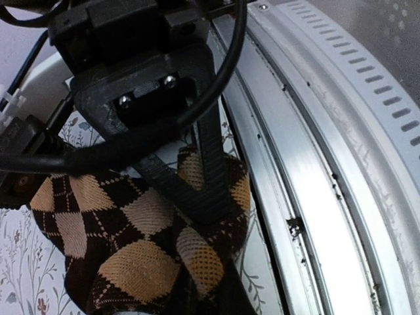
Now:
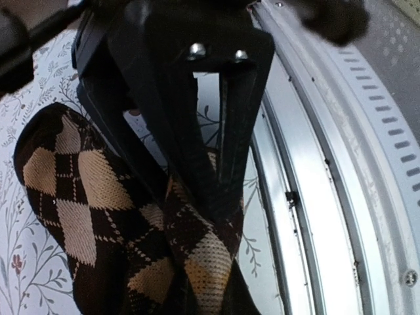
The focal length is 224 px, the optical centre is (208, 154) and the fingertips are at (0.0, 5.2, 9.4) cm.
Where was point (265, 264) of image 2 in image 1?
[270, 301]
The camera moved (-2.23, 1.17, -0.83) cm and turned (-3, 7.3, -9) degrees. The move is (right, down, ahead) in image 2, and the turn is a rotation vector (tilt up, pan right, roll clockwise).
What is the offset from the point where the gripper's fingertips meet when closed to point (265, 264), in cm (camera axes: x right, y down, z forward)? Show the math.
In image 1: (270, 301)
Lens distortion: large, but it has little effect on this depth
With the camera's turn undone = (270, 301) rotated by (3, -7.3, 9) degrees = (217, 287)
Parallax in x = 217 − 265 = -48 px
Pixels from centre = 217 − 208 = 9 px
Depth = (focal length × move right − pixels from centre × move ahead) ÷ parallax = (224 × (-2.23) − 9 × (-0.83)) ÷ (-48) = (-499.52 − (-7.47)) ÷ (-48) = -492.05 ÷ (-48) = 10.3 cm
Right of the camera ≈ 2.9 cm
Down from the camera ≈ 5.7 cm
Offset = (right, down, depth) − fingertips = (2.9, 5.7, 10.3) − (0.0, 5.2, 9.4) = (2.9, 0.5, 0.9) cm
Would closing now pinch that exact spot? maybe
